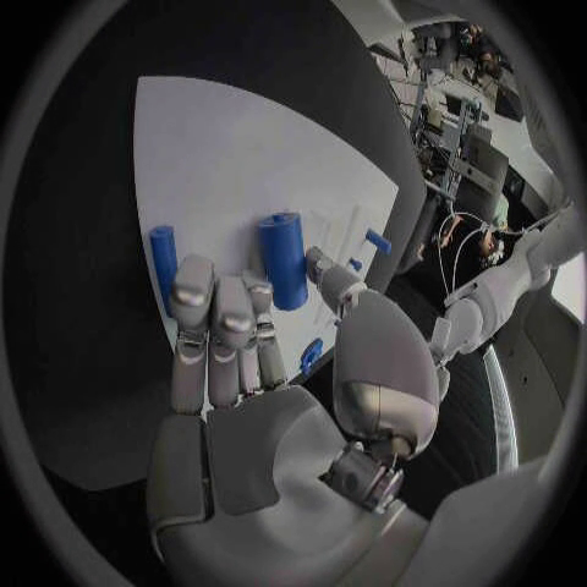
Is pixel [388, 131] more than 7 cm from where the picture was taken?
Yes
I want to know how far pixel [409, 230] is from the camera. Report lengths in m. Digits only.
0.498
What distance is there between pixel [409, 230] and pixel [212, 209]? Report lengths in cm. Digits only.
65.2
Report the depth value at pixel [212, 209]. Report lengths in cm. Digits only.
9.6
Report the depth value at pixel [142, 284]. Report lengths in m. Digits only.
0.088
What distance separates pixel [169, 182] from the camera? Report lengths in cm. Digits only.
7.1
